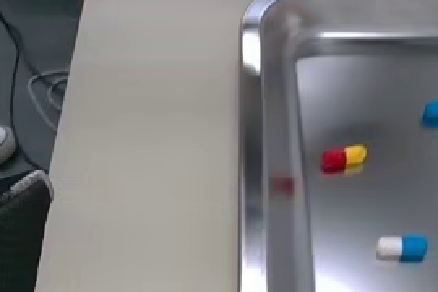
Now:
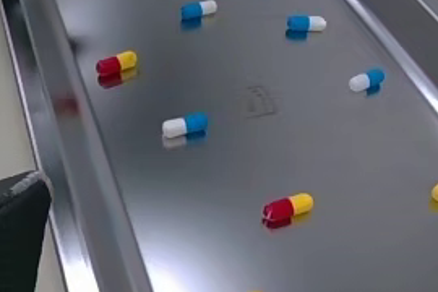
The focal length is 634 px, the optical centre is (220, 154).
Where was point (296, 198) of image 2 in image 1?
out of view
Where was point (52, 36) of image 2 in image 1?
[284, 109]
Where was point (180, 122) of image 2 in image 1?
[397, 241]
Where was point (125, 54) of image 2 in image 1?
[355, 148]
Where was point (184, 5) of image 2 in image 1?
[429, 102]
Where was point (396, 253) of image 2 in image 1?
out of view
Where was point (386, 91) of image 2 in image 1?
out of view
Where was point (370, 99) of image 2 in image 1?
out of view
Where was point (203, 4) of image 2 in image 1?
out of view
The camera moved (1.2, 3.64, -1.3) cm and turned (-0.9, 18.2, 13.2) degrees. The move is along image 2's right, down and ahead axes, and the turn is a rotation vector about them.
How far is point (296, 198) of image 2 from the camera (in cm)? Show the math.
Match in image 1: out of view, so can't triangulate
Depth by eye ≈ 24.9 cm
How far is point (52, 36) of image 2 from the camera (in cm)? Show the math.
Match in image 1: (284, 109)
Lens distortion: small
Without the rotation = (284, 109) rotated by (0.9, -18.2, -13.2) degrees = (68, 108)
Parallax in y = 108 - 36 = 72 px
Pixels from centre = 108 - 154 = -46 px
Depth = (focal length × move down - pixels from centre × move ahead) / parallax = (634 × 3.64 - (-46) × (-1.3)) / 72 = (2307.76 - 59.8) / 72 = 2247.96 / 72 = 31.2 cm
